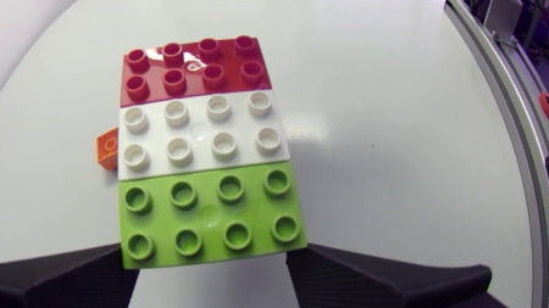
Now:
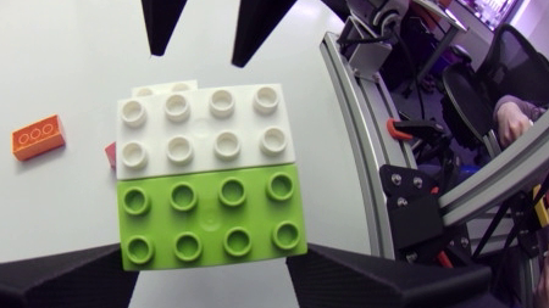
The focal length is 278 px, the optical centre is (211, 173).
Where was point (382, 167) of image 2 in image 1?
[547, 159]
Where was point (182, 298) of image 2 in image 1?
out of view
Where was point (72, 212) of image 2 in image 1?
hidden
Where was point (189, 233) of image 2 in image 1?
moved
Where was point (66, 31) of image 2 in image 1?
[154, 21]
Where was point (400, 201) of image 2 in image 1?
out of view
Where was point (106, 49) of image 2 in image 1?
[204, 32]
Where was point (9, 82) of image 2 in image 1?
[93, 82]
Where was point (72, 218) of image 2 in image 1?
hidden
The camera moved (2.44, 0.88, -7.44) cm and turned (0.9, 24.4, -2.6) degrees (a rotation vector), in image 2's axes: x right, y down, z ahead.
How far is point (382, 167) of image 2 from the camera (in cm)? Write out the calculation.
Match in image 1: (547, 159)
Lens distortion: too large to triangulate
Depth by eye ≈ 27.0 cm
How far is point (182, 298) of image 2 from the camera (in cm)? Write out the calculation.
Match in image 1: out of view, so can't triangulate
Depth by eye ≈ 22.8 cm
